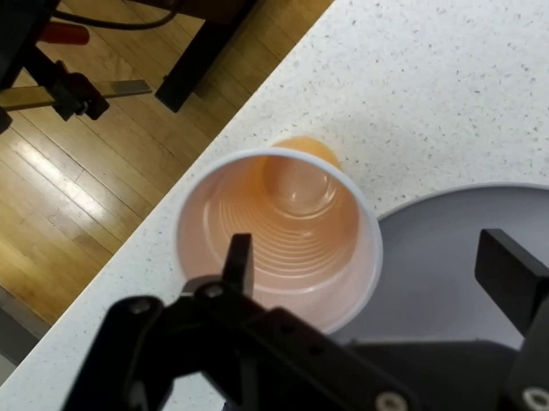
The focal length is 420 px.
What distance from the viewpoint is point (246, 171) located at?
0.821ft

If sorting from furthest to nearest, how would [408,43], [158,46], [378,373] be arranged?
[158,46] → [408,43] → [378,373]

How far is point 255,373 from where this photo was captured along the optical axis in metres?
0.094

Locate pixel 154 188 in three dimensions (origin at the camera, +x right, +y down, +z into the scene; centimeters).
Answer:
(-36.1, -5.1, 127.2)

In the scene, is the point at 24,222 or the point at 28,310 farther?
the point at 28,310

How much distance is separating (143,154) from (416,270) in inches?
42.67

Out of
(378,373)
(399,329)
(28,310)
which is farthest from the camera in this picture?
(28,310)

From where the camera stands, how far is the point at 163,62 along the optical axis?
1144mm

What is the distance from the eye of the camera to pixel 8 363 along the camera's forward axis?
143.1 cm

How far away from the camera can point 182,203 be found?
0.603ft

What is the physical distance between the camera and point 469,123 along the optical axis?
0.260 meters

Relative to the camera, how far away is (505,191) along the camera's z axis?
260 millimetres

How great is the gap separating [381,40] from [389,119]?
4.9 cm

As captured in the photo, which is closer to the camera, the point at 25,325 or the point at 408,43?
the point at 408,43

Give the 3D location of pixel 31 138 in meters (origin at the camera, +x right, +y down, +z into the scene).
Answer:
(-0.735, -0.204, 1.287)

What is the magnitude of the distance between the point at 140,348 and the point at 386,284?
239 mm

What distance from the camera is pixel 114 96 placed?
1.439ft

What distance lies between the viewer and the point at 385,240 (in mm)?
290

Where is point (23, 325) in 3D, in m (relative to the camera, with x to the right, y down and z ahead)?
(-0.905, 0.434, 1.540)

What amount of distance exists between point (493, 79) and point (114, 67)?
1135mm

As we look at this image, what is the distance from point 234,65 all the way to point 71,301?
98.9 cm

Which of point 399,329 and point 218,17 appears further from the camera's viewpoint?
point 218,17

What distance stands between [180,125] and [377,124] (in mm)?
997
